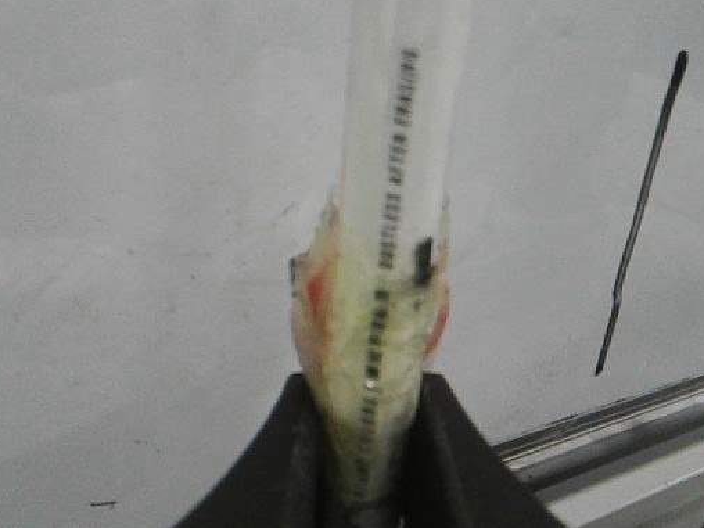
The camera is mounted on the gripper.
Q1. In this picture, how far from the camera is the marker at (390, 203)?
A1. 8.2 centimetres

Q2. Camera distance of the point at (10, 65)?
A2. 9.9 centimetres

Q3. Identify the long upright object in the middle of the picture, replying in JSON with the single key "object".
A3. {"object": "white marker with printed text"}

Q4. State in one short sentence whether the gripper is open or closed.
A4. The gripper is closed around an object.

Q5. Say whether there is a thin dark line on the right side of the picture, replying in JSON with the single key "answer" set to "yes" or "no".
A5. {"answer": "yes"}

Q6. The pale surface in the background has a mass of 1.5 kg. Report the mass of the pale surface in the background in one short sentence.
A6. The pale surface in the background has a mass of 1.5 kg.

